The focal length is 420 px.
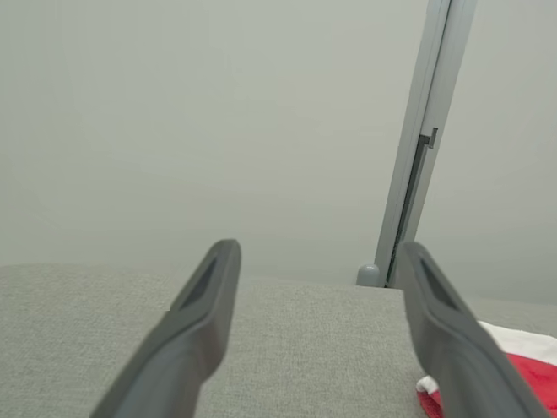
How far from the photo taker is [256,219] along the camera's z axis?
2.473ft

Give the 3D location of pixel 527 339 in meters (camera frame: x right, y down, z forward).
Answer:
(0.170, 0.090, 0.262)

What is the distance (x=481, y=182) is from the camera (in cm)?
68.9

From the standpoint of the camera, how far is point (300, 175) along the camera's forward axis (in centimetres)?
71.5

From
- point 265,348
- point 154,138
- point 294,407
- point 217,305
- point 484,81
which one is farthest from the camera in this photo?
point 154,138

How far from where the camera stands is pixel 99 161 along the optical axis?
2.443 feet

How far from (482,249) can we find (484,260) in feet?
0.08

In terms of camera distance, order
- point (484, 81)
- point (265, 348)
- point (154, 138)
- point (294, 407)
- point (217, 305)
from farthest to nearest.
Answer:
point (154, 138)
point (484, 81)
point (265, 348)
point (294, 407)
point (217, 305)

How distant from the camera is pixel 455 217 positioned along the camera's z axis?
0.72 m

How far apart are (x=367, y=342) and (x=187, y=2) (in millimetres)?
548

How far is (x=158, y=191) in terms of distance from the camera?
0.75 meters

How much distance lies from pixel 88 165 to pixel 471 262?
70.6cm

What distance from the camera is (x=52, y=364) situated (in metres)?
0.31

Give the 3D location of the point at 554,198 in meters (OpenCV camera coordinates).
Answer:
(0.487, -0.020, 0.682)

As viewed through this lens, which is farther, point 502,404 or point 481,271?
point 481,271

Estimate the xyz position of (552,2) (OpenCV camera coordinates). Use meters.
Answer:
(0.407, -0.310, 0.579)

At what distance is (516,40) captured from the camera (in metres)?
0.60

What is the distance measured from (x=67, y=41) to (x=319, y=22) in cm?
38.4

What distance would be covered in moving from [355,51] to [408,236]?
33.1 cm

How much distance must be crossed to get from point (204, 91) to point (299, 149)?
17.4cm

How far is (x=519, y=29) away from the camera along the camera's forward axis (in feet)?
1.96

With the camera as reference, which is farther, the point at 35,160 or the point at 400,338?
the point at 35,160

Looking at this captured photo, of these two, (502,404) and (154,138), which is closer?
(502,404)
